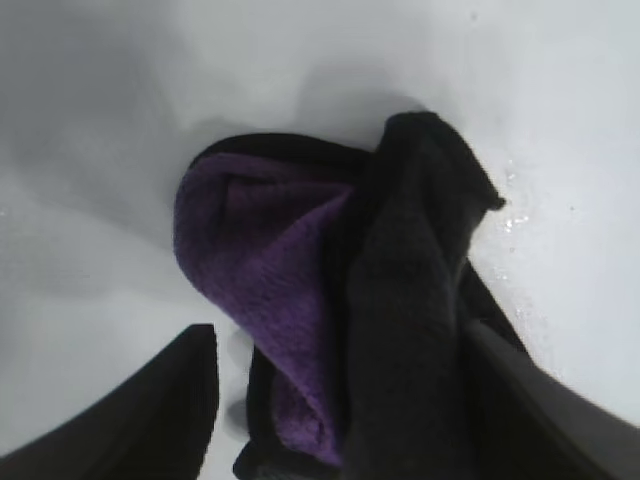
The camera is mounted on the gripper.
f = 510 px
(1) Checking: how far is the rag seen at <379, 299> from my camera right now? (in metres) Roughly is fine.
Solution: The camera is 0.12 metres from the rag seen at <379, 299>.
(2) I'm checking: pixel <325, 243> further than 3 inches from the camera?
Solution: yes
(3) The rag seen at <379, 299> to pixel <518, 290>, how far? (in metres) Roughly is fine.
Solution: My estimate is 0.06 metres.
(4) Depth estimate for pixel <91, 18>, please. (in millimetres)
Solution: Its depth is about 137 millimetres.
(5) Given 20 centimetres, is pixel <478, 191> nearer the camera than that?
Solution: yes
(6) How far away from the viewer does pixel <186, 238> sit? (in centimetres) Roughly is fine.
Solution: Maybe 14 centimetres.
